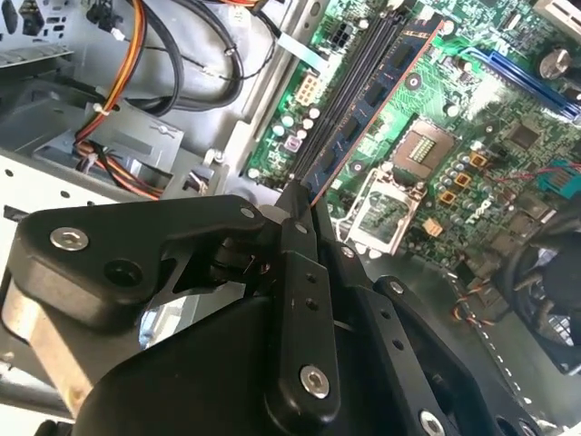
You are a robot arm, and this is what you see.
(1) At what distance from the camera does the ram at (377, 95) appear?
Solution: 144 mm
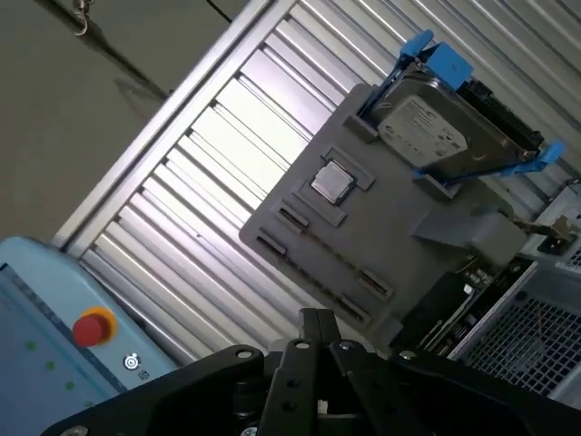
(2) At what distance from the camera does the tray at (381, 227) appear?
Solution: 374 mm
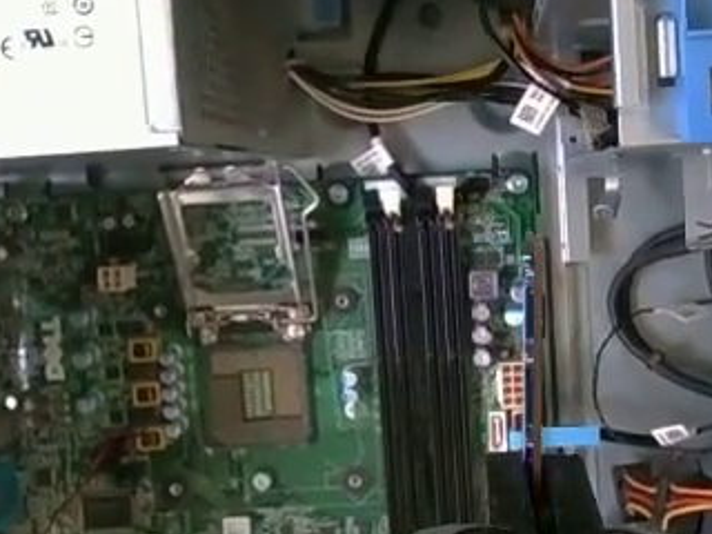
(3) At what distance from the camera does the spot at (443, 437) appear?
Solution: 356 mm
